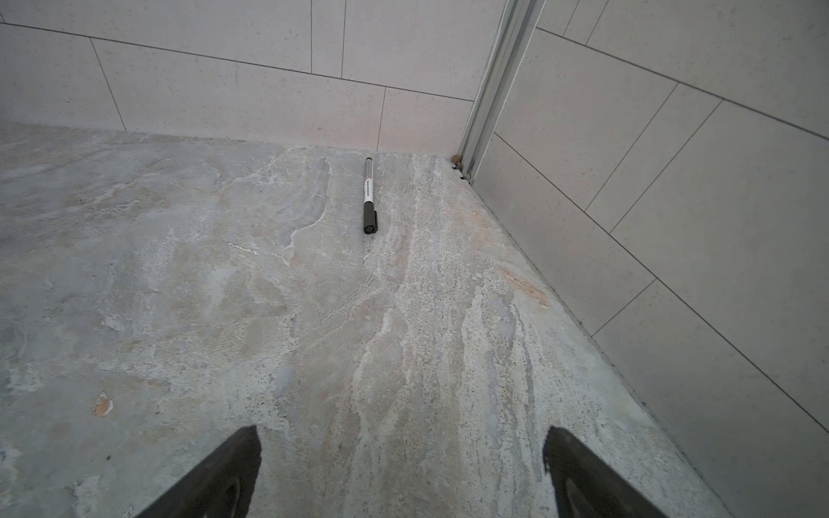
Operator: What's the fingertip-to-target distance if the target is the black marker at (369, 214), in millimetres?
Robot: ~233 mm
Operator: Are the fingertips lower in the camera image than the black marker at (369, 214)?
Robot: yes
